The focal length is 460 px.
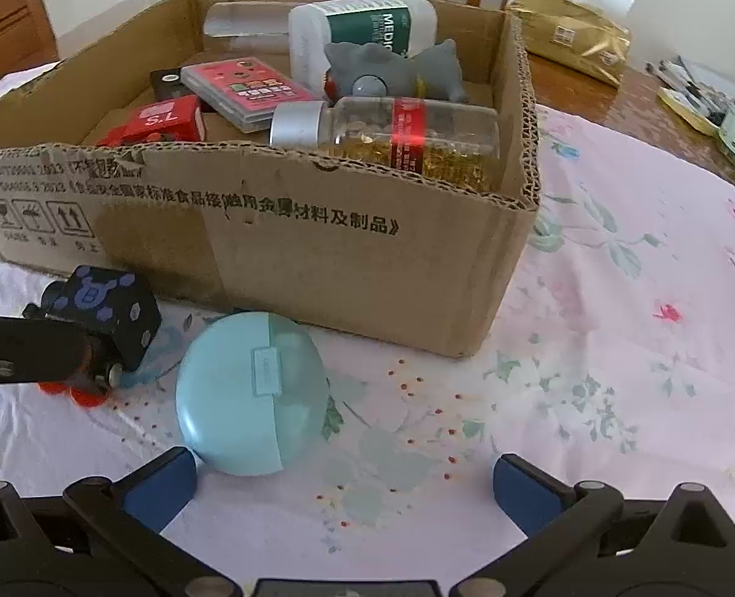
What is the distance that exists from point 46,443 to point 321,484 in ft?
0.360

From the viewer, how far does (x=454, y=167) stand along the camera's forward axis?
0.175 m

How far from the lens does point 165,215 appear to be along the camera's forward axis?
0.141 m

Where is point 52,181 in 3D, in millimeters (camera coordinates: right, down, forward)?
(-114, -46, 137)

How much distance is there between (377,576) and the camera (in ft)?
0.406

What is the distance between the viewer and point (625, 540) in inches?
2.97

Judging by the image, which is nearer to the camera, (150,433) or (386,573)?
(386,573)

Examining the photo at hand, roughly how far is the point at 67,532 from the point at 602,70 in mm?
506

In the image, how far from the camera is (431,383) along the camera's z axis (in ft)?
0.549

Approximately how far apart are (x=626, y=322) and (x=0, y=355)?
0.237m

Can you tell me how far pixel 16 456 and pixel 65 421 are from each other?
0.028 m

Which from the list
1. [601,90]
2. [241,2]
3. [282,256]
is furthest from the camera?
[601,90]

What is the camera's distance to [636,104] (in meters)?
0.369

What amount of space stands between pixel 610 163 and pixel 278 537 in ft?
0.983

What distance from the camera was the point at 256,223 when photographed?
0.137m

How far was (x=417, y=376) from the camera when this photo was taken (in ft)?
0.554

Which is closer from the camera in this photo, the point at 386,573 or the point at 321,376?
the point at 386,573

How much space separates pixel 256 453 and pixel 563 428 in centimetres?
11.1

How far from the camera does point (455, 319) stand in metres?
0.150

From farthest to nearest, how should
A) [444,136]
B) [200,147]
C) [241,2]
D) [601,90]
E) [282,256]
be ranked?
[601,90] > [241,2] > [444,136] > [282,256] > [200,147]

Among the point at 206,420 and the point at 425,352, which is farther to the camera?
the point at 425,352

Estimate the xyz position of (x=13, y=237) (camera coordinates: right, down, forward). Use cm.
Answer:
(-16.6, -3.4, 17.0)

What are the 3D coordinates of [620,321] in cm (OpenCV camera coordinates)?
(11.8, 0.8, 19.2)
